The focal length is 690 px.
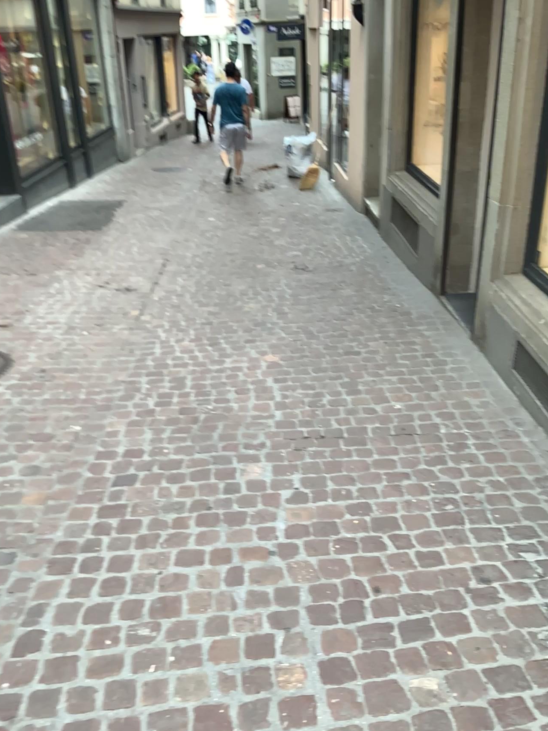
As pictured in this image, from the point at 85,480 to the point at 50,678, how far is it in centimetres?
107

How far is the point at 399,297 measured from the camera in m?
4.98

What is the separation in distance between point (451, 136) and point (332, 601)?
3.40m

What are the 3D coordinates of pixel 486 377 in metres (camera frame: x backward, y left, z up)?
(-3.64, -1.12, -0.06)

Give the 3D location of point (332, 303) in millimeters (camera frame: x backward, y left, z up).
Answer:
(-4930, -417, 443)

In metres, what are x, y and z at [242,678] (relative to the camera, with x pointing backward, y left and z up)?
(-1.90, 0.09, -0.86)

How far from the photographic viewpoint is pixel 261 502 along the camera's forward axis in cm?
268

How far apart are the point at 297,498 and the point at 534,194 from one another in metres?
1.97

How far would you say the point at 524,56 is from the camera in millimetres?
3252

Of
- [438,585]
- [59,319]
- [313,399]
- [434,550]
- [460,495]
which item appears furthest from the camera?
[59,319]

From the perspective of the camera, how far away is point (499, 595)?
6.96 feet

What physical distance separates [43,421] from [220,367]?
103 cm

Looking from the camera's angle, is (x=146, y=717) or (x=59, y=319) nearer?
(x=146, y=717)

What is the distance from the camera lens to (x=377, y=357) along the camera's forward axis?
3.98 meters

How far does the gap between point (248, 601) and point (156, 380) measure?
6.21 feet

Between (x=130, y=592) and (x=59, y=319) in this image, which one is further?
(x=59, y=319)

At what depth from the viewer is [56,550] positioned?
8.09 feet

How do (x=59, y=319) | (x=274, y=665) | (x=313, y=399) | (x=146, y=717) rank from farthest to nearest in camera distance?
(x=59, y=319), (x=313, y=399), (x=274, y=665), (x=146, y=717)

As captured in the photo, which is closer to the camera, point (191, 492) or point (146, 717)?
point (146, 717)

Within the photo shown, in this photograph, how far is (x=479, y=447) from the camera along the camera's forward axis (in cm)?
297

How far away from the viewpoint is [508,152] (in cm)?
347

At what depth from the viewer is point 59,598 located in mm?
2233

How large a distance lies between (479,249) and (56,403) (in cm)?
275
